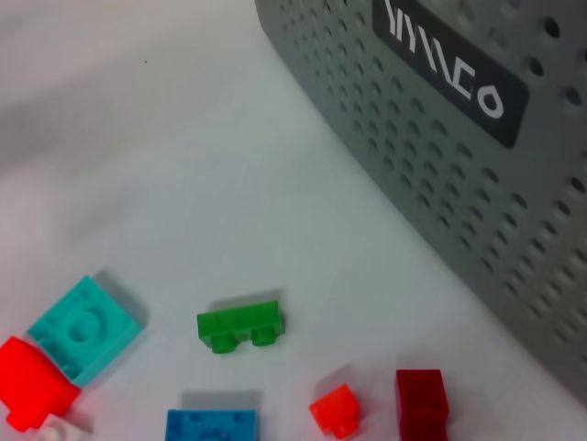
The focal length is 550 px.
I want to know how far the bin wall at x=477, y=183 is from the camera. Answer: 0.16 metres
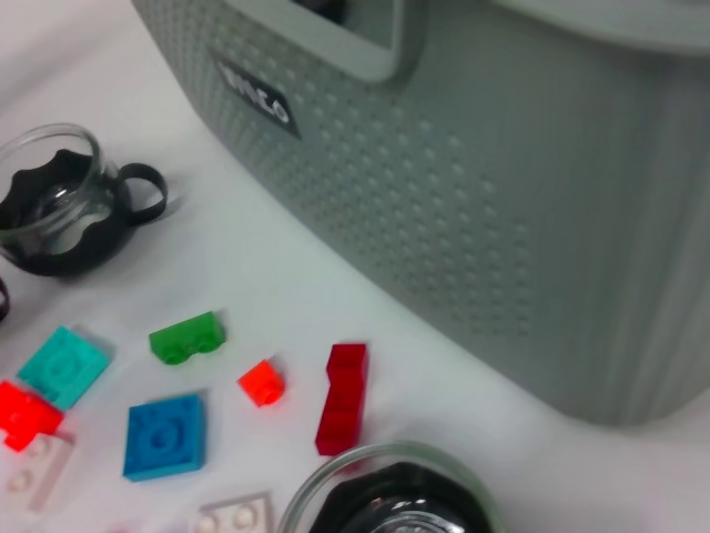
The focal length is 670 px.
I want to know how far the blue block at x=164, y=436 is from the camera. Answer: 0.29 metres
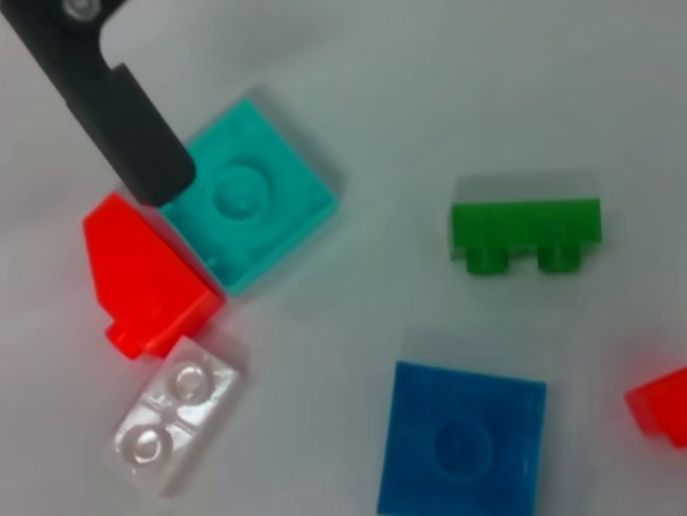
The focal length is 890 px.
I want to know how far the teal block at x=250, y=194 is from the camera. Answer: 0.20 metres
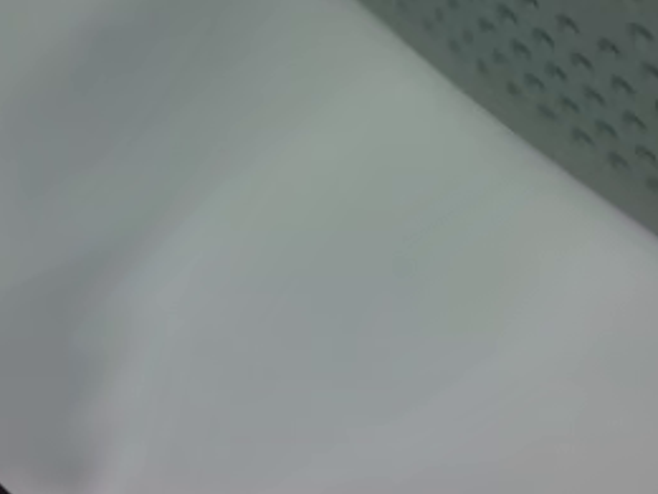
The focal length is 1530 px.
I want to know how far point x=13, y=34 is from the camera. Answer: 0.46 metres
